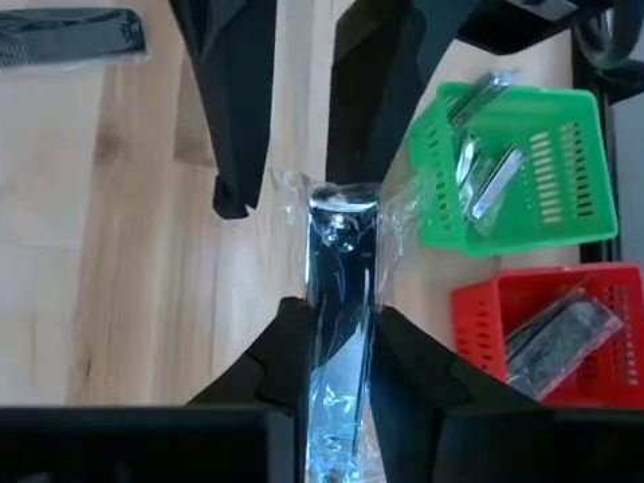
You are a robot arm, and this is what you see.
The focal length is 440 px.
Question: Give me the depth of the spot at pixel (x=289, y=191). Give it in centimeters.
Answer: I'd say 29.3 cm.

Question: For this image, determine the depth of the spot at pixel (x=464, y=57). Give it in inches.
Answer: About 14.7 in.

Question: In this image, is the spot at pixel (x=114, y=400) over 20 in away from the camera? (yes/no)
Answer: No.

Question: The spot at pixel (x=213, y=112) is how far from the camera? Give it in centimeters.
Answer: That's 9.5 cm.

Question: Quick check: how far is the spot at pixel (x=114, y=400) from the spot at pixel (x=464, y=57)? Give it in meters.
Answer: 0.365 m or so.

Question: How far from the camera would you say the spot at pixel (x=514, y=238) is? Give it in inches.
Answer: It's 14.5 in away.

